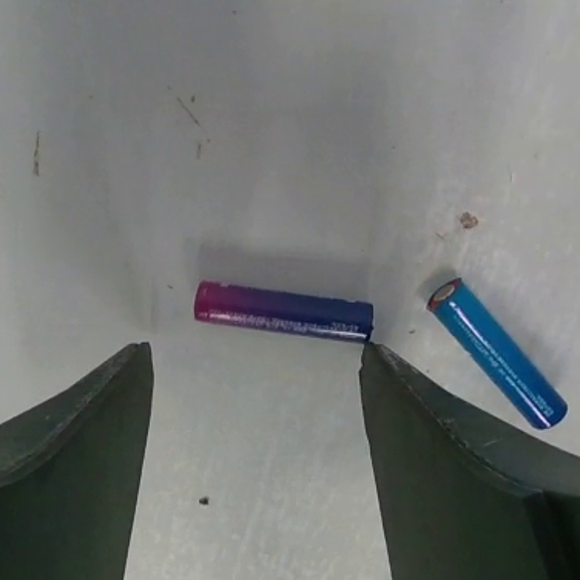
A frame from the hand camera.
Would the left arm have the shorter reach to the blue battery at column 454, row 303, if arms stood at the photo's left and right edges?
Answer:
No.
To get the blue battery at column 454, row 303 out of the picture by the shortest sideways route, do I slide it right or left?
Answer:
Right.
